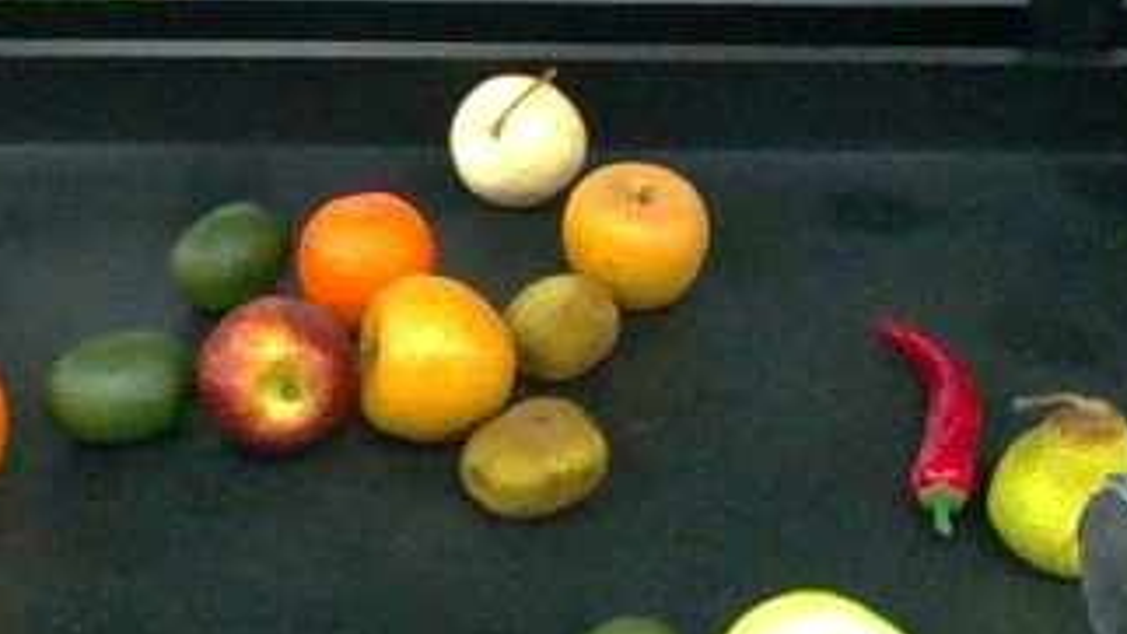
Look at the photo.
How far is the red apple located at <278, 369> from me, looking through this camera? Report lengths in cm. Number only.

68.9

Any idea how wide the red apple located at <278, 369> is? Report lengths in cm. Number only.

7.9

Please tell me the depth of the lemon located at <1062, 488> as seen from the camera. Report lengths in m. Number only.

0.624

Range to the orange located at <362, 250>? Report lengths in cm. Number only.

78.3

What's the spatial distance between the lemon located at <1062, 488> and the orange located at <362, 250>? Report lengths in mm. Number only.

370

